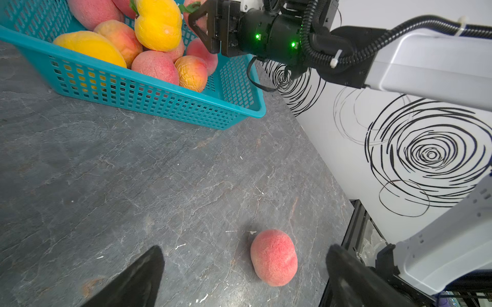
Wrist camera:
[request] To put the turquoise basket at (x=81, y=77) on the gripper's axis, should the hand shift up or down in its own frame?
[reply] up
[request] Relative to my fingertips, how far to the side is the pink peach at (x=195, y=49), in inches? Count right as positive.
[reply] -4.2
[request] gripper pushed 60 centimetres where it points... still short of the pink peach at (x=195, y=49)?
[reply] no
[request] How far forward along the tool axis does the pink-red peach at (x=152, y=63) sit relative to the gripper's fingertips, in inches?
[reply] 9.6
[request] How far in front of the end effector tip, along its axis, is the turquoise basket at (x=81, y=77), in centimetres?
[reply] 17.1
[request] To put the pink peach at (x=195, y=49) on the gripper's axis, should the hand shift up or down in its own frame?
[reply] up
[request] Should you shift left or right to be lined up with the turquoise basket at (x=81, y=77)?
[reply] left
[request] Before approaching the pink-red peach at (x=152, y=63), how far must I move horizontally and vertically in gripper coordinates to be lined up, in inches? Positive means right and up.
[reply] [-5.8, 3.4]
